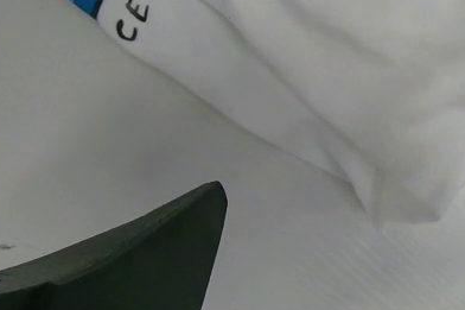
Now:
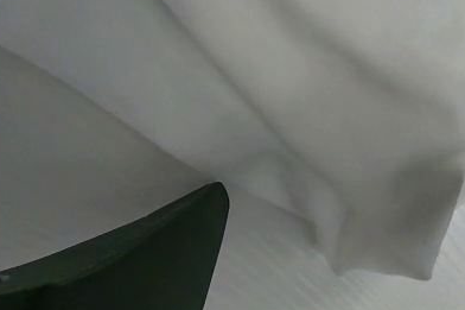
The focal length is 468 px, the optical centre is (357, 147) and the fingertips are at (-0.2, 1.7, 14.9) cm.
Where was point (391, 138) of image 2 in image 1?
[391, 101]
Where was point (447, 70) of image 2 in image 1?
[426, 40]
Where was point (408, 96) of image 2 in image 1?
[396, 65]
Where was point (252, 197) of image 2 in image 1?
[305, 164]
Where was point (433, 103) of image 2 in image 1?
[417, 69]
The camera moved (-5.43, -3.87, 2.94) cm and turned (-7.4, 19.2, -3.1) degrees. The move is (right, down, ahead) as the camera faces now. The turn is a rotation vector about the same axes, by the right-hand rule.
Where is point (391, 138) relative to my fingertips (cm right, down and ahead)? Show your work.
In image 1: (391, 101)
Lens distortion: small
With the camera's turn undone = (391, 101) rotated by (7.4, -19.2, 3.1) degrees = (234, 33)
Disparity in x = 234 - 391 = -157 px
Pixels from centre = 234 - 357 = -123 px
Depth = (focal length × move right - pixels from centre × move ahead) / disparity = (468 × (-5.43) - (-123) × 2.94) / (-157) = (-2541.24 - (-361.62)) / (-157) = -2179.62 / (-157) = 13.9 cm
Right of the camera = (x - centre x) × depth / focal length = (391 - 357) × 13.9 / 468 = 1.0 cm
Down from the camera = (y - centre y) × depth / focal length = (138 - 147) × 13.9 / 468 = -0.3 cm
From the fingertips = (right, down, depth) - fingertips = (1.0, -0.3, 13.9) - (-0.2, 1.7, 14.9) = (1.2, -2.0, -1.0) cm
Between the fingers? no
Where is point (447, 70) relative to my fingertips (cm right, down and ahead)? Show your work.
In image 1: (426, 40)
Lens distortion: small
With the camera's turn undone = (426, 40) rotated by (7.4, -19.2, 3.1) degrees = (275, -27)
Disparity in x = 275 - 447 = -172 px
Pixels from centre = 275 - 357 = -82 px
Depth = (focal length × move right - pixels from centre × move ahead) / disparity = (468 × (-5.43) - (-82) × 2.94) / (-172) = (-2541.24 - (-241.08)) / (-172) = -2300.16 / (-172) = 13.4 cm
Right of the camera = (x - centre x) × depth / focal length = (447 - 357) × 13.4 / 468 = 2.6 cm
Down from the camera = (y - centre y) × depth / focal length = (70 - 147) × 13.4 / 468 = -2.2 cm
From the fingertips = (right, down, depth) - fingertips = (2.6, -2.2, 13.4) - (-0.2, 1.7, 14.9) = (2.8, -3.9, -1.5) cm
Between the fingers? no
